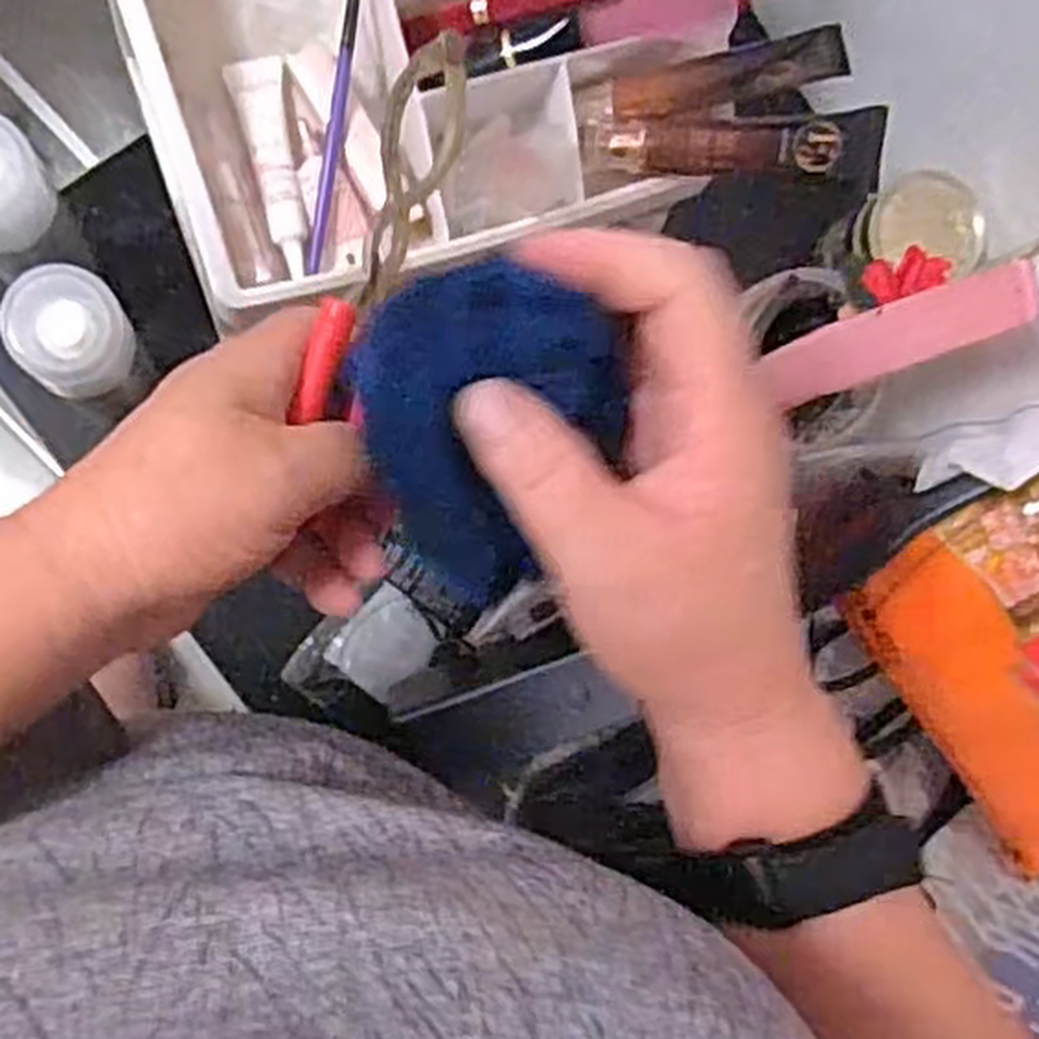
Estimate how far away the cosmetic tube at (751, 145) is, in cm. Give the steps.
Edges: (585, 161), (882, 145)
Real size: about 12.4 cm
Size in the image = sqrt((882 - 585)^2 + (161 - 145)^2) = 297 px
Focal length: about 1070 px
Distance from the camera = focal length * real size / size in the image = 1070 * 12.4 / 297 = 44.7 cm
